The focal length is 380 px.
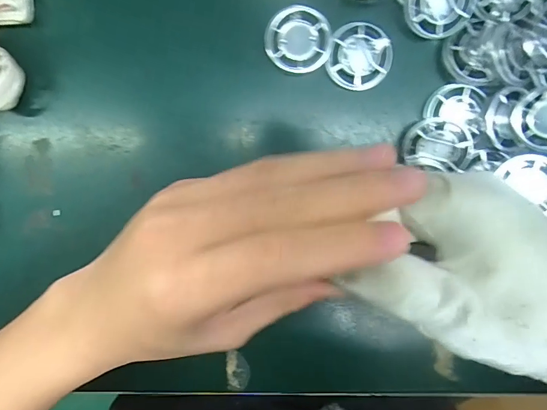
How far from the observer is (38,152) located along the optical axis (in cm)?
25.2

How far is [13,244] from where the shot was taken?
0.262 meters

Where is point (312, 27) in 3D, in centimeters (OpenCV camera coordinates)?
(2.4, -10.9, 23.7)

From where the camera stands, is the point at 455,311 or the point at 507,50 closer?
the point at 455,311

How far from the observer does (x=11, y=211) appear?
258 millimetres

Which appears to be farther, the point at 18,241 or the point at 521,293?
the point at 18,241

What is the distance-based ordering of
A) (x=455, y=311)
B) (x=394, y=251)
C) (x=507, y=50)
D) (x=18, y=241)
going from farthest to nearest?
(x=18, y=241) → (x=507, y=50) → (x=455, y=311) → (x=394, y=251)

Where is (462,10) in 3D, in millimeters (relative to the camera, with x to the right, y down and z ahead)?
(113, -117, 236)

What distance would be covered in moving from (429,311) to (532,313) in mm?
36

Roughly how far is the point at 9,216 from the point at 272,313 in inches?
8.13

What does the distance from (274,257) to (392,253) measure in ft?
0.130

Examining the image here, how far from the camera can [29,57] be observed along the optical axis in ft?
0.807

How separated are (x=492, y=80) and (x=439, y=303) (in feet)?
0.525

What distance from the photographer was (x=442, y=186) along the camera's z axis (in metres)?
0.156

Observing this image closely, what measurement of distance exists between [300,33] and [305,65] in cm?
1.9

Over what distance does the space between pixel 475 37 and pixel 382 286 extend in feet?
0.581

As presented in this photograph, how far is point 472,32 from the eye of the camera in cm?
23.9

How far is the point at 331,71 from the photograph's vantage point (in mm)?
242

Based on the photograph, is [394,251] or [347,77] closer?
[394,251]

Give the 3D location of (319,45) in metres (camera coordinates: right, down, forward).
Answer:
(0.028, -0.098, 0.238)

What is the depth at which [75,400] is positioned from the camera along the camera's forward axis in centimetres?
56.4

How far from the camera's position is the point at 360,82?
24.4cm

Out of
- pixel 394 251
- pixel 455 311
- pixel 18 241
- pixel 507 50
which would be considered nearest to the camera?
pixel 394 251
